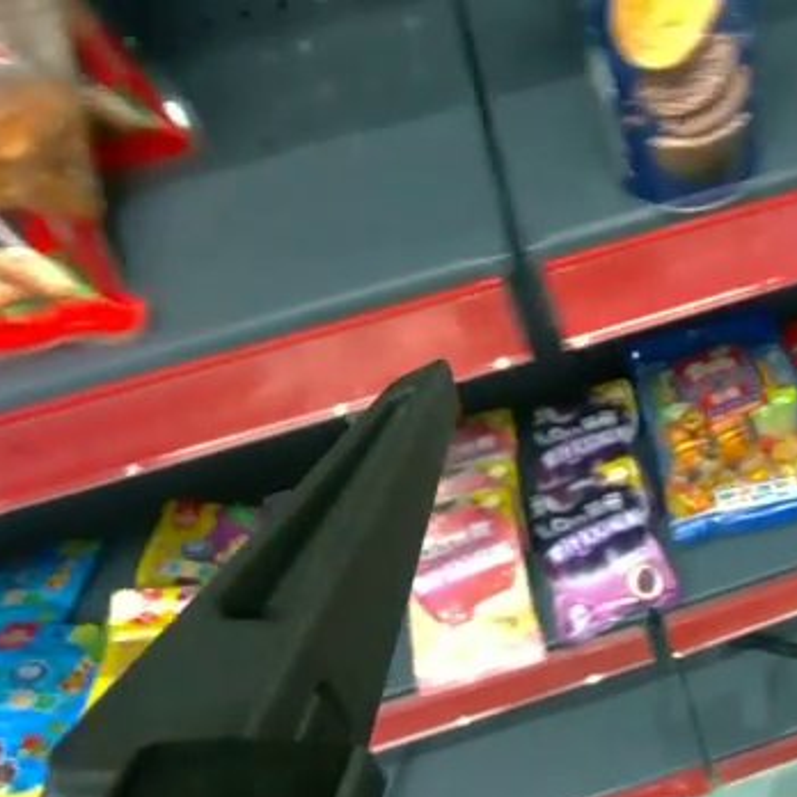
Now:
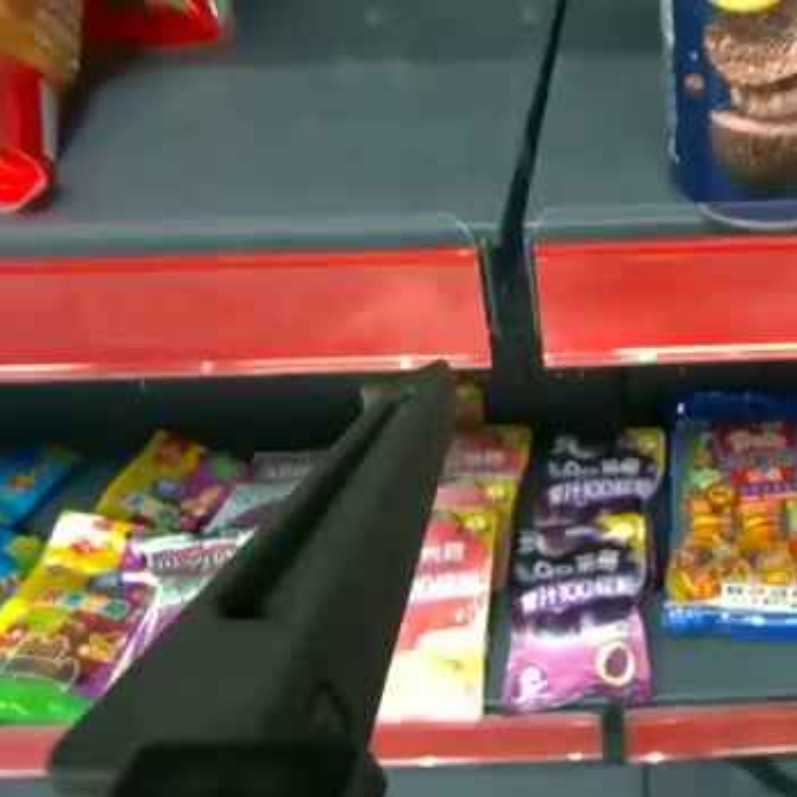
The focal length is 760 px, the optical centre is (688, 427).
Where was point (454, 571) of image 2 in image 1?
[485, 545]
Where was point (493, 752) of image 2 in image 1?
[564, 681]
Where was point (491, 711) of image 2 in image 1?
[553, 649]
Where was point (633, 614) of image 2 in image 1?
[648, 539]
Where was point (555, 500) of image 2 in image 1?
[551, 464]
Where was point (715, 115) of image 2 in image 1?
[656, 140]
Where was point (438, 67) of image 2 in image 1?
[394, 129]
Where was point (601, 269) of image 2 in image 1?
[595, 268]
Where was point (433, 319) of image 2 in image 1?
[479, 336]
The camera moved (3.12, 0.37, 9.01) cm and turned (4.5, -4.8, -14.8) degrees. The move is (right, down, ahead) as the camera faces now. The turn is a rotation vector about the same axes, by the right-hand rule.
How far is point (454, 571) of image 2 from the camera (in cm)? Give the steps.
Same point in image 1: (485, 545)
Lens distortion: small
With the camera's turn undone = (485, 545) rotated by (-4.5, 4.8, 14.8) degrees = (518, 556)
Shift in x = 518 - 454 = 64 px
Pixels from centre = 518 - 688 = -170 px
Depth = (focal length × move right - pixels from centre × move ahead) / shift = (760 × 3.12 - (-170) × 9.01) / 64 = (2371.2 - (-1531.7)) / 64 = 3902.9 / 64 = 61.0 cm
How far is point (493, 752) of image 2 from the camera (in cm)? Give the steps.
Same point in image 1: (564, 681)
Lens distortion: small
With the camera's turn undone = (564, 681) rotated by (-4.5, 4.8, 14.8) degrees = (556, 712)
Shift in x = 556 - 493 = 63 px
Pixels from centre = 556 - 688 = -132 px
Depth = (focal length × move right - pixels from centre × move ahead) / shift = (760 × 3.12 - (-132) × 9.01) / 63 = (2371.2 - (-1189.32)) / 63 = 3560.52 / 63 = 56.5 cm
